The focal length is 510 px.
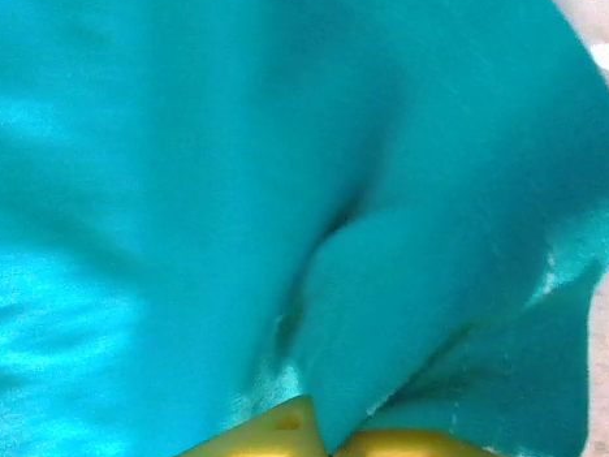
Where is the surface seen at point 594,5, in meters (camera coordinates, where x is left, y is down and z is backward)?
(-0.043, -0.033, -0.073)

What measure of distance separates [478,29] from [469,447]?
0.061 metres

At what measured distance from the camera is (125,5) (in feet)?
0.259

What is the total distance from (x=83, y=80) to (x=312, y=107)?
0.123ft

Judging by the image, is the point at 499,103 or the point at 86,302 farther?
the point at 86,302

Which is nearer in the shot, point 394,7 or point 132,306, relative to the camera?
point 394,7

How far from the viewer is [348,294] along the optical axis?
0.282ft

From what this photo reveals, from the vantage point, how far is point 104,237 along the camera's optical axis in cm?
9.3

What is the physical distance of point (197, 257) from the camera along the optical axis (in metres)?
0.092

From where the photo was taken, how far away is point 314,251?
89 millimetres

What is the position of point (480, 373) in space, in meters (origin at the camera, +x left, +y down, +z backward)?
(-0.029, 0.024, -0.083)

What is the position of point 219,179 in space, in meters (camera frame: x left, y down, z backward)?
(0.014, -0.008, -0.086)

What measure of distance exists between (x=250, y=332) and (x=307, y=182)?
30 millimetres

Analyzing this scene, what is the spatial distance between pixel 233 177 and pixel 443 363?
0.046 metres

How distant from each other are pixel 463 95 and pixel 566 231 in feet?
0.090

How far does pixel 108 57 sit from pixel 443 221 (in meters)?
0.060

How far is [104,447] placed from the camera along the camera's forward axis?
0.110 meters

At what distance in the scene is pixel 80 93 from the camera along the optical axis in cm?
8.5

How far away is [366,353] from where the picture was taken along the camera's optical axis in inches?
3.18

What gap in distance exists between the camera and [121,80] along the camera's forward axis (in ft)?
0.275

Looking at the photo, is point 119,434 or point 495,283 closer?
point 495,283
